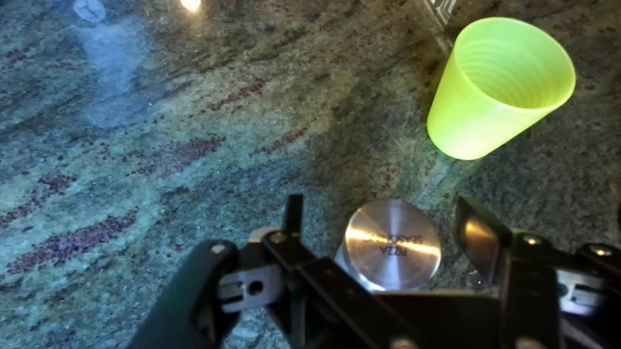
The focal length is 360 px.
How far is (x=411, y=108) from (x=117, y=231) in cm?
24.8

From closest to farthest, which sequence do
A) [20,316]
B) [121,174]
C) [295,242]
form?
[295,242], [20,316], [121,174]

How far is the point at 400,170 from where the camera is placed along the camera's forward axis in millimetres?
279

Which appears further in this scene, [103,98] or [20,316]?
[103,98]

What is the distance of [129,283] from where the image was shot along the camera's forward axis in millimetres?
233

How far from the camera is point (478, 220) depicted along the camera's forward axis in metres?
0.139

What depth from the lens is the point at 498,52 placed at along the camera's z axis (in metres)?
0.251

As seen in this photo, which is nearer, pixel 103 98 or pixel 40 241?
pixel 40 241

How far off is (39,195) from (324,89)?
23.0 cm

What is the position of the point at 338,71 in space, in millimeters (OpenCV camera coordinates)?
(22, -93, 318)

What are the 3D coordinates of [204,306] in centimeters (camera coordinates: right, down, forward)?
(-2.7, 3.2, 8.8)

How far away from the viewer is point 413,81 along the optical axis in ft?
1.045

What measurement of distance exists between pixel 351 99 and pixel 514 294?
0.240 meters

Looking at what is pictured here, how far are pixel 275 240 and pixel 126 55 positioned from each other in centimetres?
27.5

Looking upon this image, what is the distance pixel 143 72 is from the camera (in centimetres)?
30.4

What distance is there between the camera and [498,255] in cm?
12.4

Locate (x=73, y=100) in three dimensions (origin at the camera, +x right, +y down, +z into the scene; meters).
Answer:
(-0.195, -0.062, 0.289)

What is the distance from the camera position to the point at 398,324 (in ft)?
0.244

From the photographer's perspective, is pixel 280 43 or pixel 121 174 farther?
pixel 280 43

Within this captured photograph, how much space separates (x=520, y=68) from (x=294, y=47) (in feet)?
0.607

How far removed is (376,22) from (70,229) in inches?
12.27

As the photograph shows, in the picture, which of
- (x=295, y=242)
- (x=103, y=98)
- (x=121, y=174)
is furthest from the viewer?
(x=103, y=98)

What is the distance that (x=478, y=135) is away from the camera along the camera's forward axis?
24.4 centimetres
